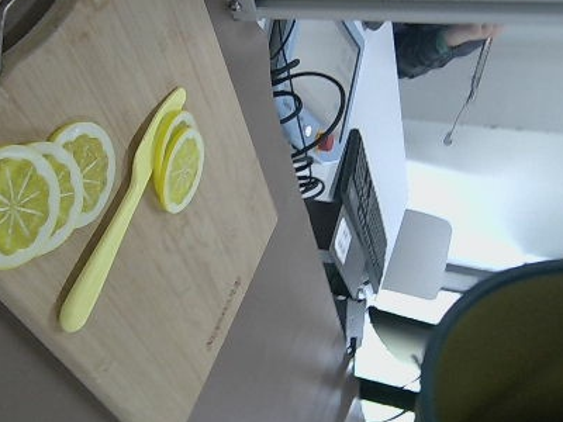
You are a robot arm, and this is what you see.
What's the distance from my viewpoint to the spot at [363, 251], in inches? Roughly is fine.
52 in or so.
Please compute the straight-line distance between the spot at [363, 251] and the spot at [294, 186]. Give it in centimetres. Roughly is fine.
About 63 cm, straight-line.
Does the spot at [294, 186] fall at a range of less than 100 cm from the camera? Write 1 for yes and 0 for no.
1
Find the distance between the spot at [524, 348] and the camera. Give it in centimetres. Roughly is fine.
I'd estimate 15 cm.
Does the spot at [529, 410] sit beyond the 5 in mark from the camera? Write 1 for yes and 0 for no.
1
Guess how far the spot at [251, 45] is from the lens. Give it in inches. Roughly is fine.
Its depth is about 21 in.
